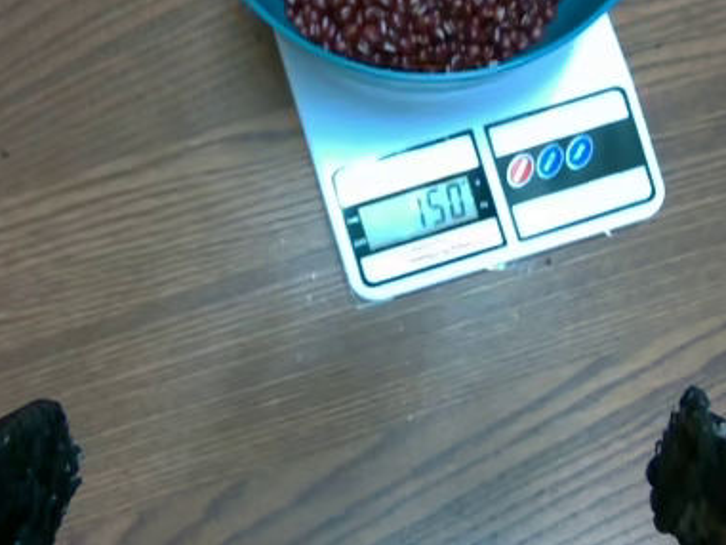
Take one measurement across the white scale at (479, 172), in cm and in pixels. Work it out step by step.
Physical size ≈ 15.2 cm
Endpoints: (317, 173), (632, 81)
Size in pixels = √((632 - 317)² + (173 - 81)²) = 328 px
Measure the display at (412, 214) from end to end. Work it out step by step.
Physical size ≈ 5.2 cm
Endpoints: (363, 229), (473, 196)
Size in pixels = √((473 - 363)² + (229 - 196)²) = 115 px
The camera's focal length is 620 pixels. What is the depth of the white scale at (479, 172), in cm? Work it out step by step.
Distance = focal length · physical size / size in pixels = 620 · 15.2 / 328 = 28.7 cm
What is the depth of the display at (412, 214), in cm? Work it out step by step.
Distance = focal length · physical size / size in pixels = 620 · 5.2 / 115 = 28.0 cm
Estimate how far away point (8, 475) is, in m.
0.08
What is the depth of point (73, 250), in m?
0.30
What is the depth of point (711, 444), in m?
0.09
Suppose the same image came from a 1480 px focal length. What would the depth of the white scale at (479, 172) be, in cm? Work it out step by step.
Distance = focal length · physical size / size in pixels = 1480 · 15.2 / 328 = 68.6 cm
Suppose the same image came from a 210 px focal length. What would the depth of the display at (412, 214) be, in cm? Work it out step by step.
Distance = focal length · physical size / size in pixels = 210 · 5.2 / 115 = 9.5 cm
